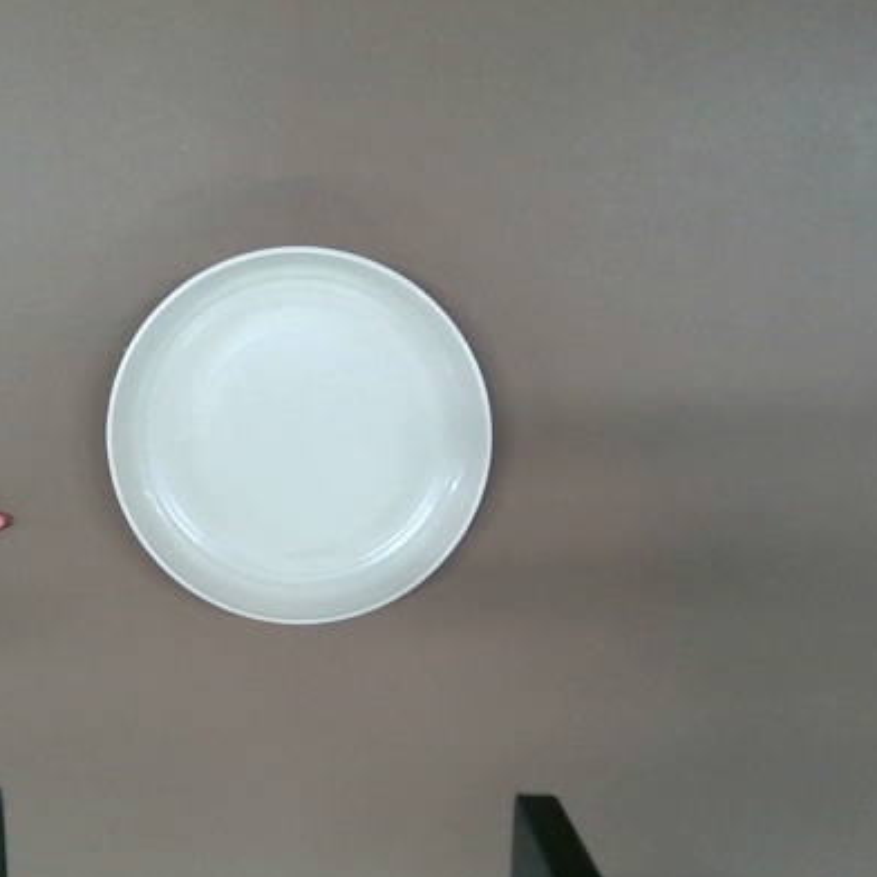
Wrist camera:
**Question:** distance camera the beige plate at <296, 437>
A rough figure will do. Say it as you would aloud.
**Answer:** Four hundred sixty-six millimetres.

